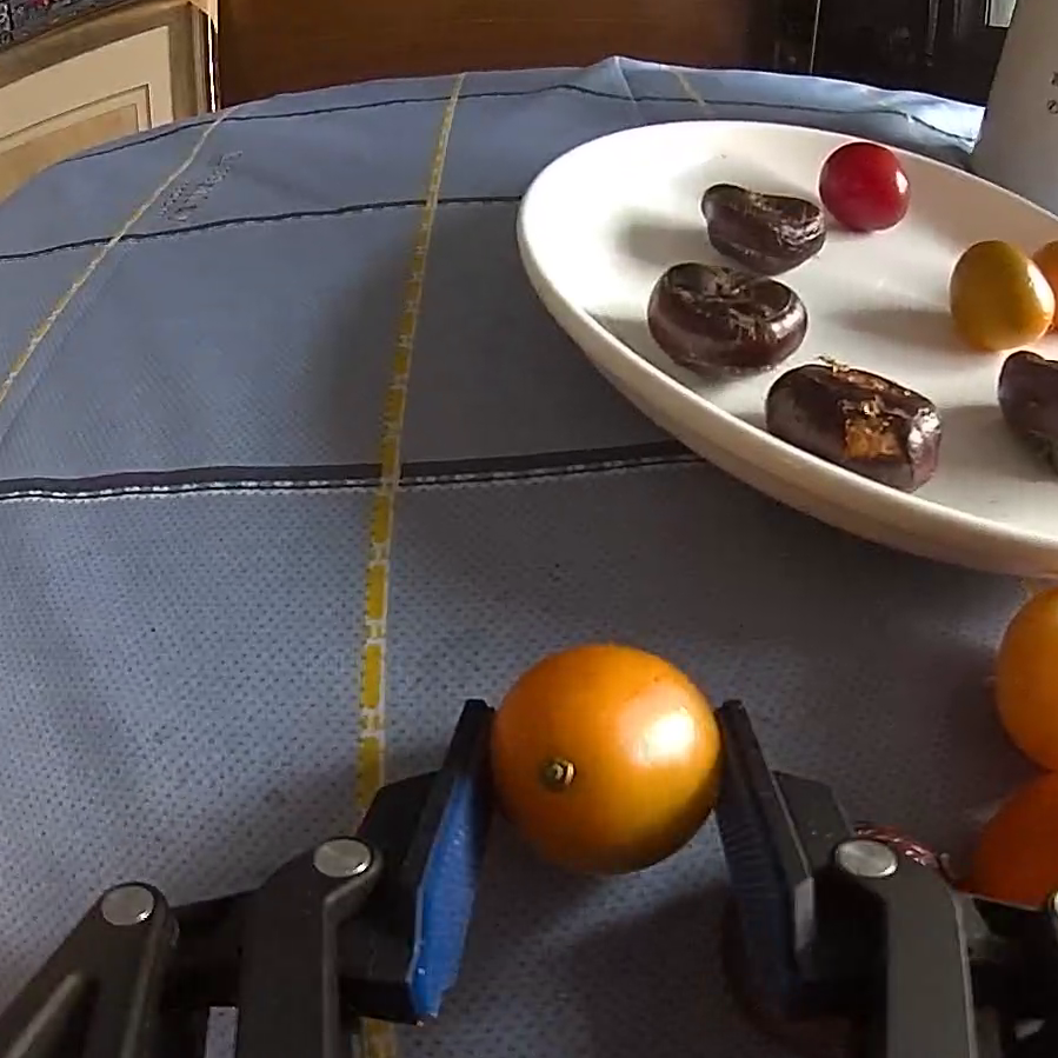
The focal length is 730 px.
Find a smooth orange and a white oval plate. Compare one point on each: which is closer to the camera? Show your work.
Smooth orange: pixel (606, 757), depth ≈ 9.5 cm
White oval plate: pixel (612, 244), depth ≈ 22.3 cm
Compare the depths: 9.5 < 22.3
Answer: smooth orange
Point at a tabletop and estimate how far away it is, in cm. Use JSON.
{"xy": [142, 478], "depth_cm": 16.8}
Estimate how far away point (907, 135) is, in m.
0.401
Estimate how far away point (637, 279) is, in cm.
21.9
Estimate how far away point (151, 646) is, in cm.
13.7
